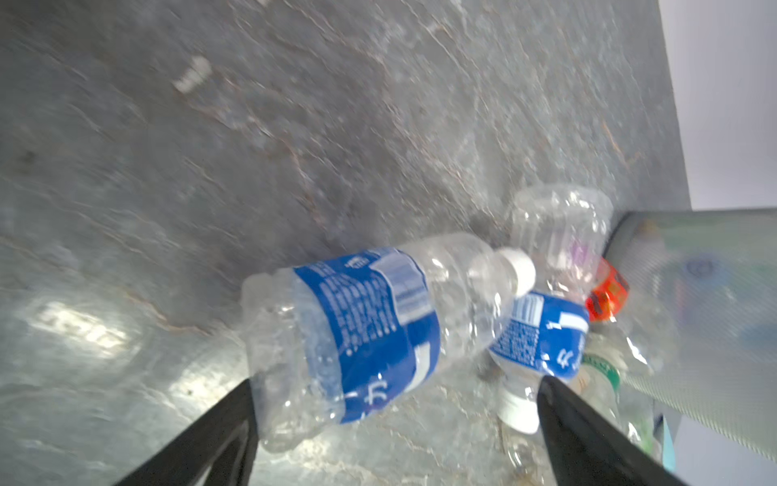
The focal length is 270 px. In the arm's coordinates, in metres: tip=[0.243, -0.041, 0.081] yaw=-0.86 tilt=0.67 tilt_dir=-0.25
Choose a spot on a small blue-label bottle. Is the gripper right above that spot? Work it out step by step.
Small blue-label bottle: at (369, 328)
Going straight down, the gripper lands at: (386, 392)
Gap right in the picture ≈ -0.005 m
Gap up in the picture ≈ 0.022 m
Picture right, in the arm's axes = (cos(yaw), sin(yaw)) = (cos(-0.86), sin(-0.86)) = (0.652, -0.758)
Picture up, in the arm's axes = (-sin(yaw), cos(yaw)) = (0.758, 0.652)
Move = gap right × picture right + gap up × picture up = -0.005 × (0.652, -0.758) + 0.022 × (0.758, 0.652) = (0.013, 0.018) m
Target = tip + move = (0.243, -0.041) + (0.013, 0.018) = (0.256, -0.023) m
Length of the move = √(0.013² + 0.018²) = 0.022 m
Lined up (within 0.02 m)? 0.022 ≥ 0.02, so no
